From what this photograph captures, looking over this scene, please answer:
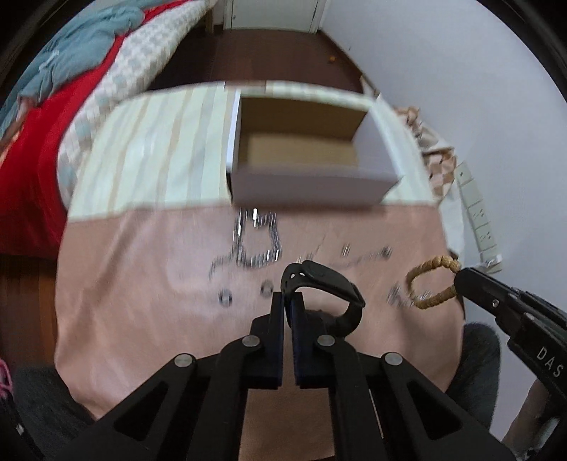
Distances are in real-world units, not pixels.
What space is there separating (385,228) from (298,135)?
174mm

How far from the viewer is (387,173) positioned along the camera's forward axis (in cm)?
22.4

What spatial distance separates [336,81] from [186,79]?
3.052ft

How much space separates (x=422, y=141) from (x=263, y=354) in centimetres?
91.2

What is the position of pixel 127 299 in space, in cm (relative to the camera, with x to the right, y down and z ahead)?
(-16.9, 6.3, 18.1)

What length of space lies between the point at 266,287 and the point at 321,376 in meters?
0.158

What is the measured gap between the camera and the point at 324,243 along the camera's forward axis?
0.785 ft

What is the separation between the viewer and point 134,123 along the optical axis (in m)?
0.251

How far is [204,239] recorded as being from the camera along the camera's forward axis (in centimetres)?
21.8

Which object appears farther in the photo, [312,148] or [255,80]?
[255,80]

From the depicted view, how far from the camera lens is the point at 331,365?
64 millimetres

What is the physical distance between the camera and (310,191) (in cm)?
22.0

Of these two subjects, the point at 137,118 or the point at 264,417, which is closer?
the point at 264,417

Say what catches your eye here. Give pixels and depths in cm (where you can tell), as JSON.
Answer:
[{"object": "red blanket", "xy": [32, 159]}, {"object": "open white cardboard box", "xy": [308, 181], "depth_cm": 20.0}, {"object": "pink cloth", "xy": [134, 290], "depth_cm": 18.6}, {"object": "black wristband", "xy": [329, 283]}, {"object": "striped cloth", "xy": [159, 141], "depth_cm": 24.5}, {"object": "power strip", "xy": [478, 220]}]

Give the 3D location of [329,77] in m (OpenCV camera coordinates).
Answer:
(0.283, -1.057, 1.095)

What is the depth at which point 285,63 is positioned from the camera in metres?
1.085

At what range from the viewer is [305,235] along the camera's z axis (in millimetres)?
239

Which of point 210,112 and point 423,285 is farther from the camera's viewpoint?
point 210,112
